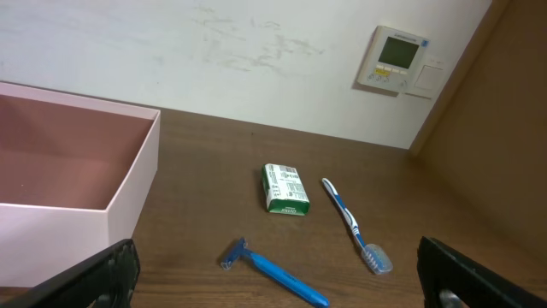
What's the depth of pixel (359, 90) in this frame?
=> 25.5 inches.
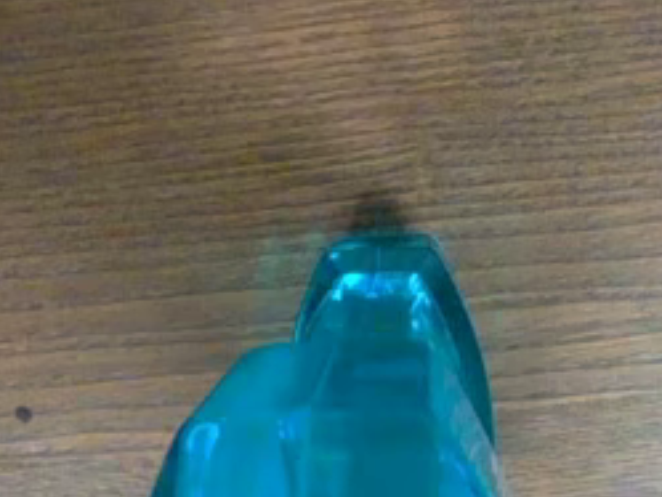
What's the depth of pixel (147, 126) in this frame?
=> 7.6 inches.
